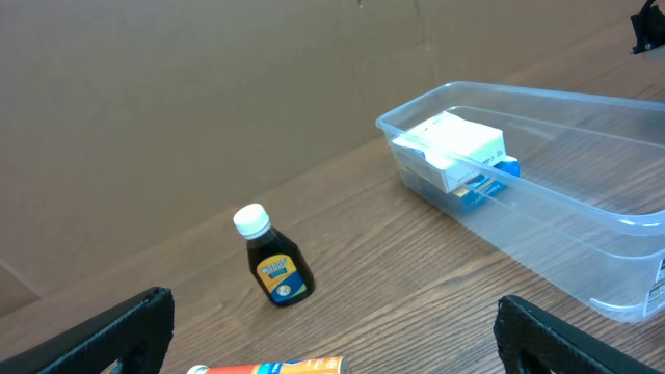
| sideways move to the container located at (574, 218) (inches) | right 5.9 |
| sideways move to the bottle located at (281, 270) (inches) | left 2.0 |
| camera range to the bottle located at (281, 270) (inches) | 12.8 |
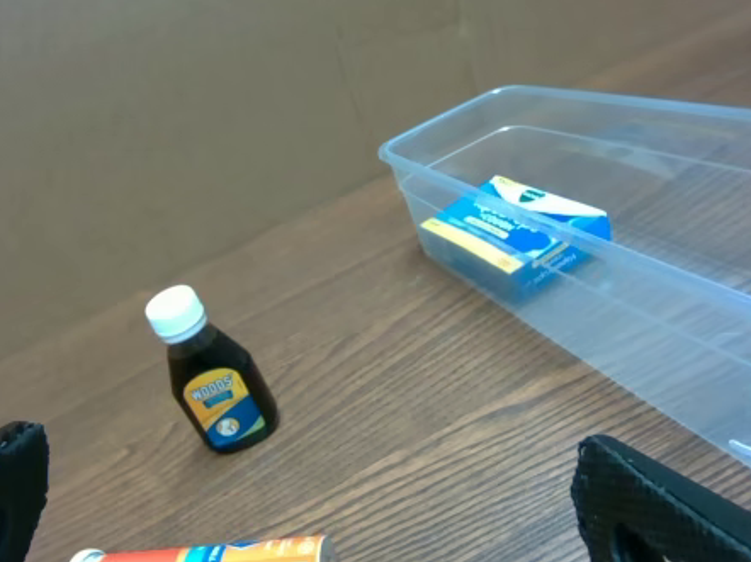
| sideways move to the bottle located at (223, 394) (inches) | left 2.0 |
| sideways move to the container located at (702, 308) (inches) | right 5.8 |
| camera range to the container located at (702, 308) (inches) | 8.1 |
